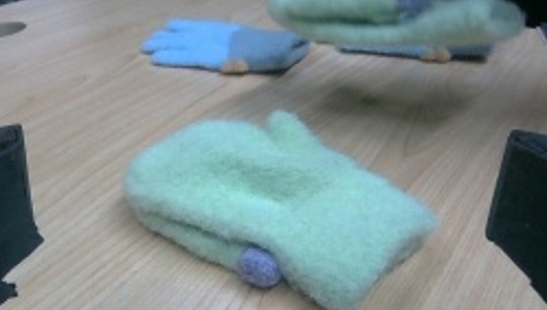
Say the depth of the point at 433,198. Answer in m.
~0.219 m
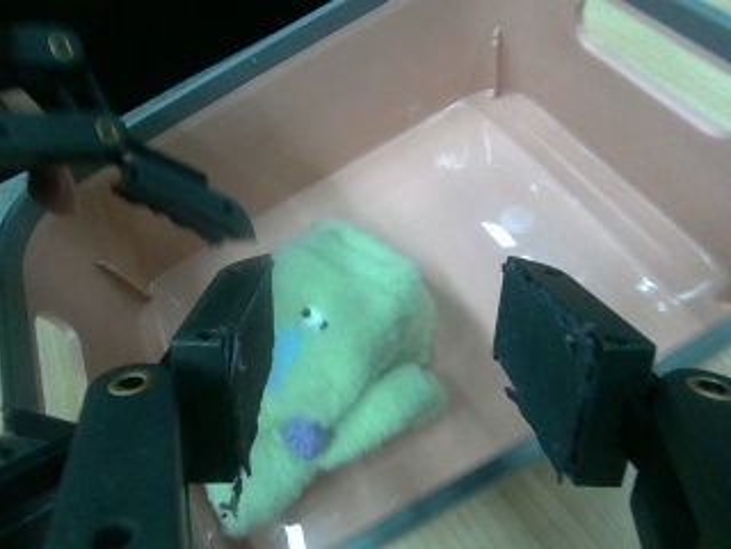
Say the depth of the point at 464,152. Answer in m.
~0.270 m
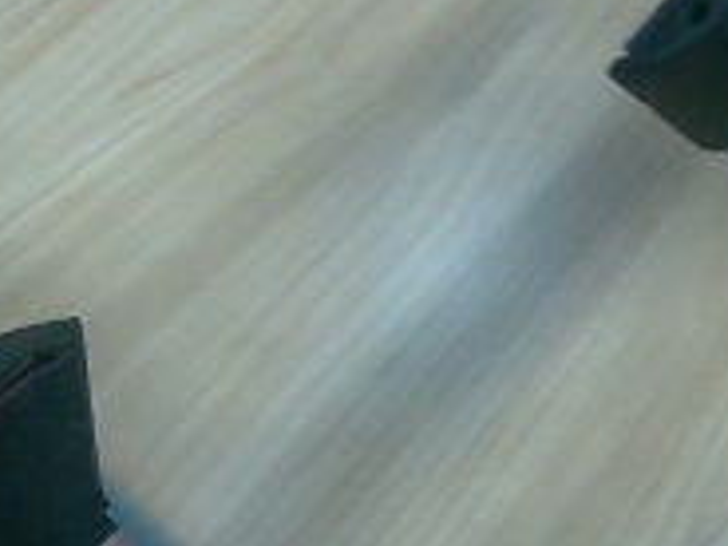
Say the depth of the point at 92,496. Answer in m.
~0.083 m
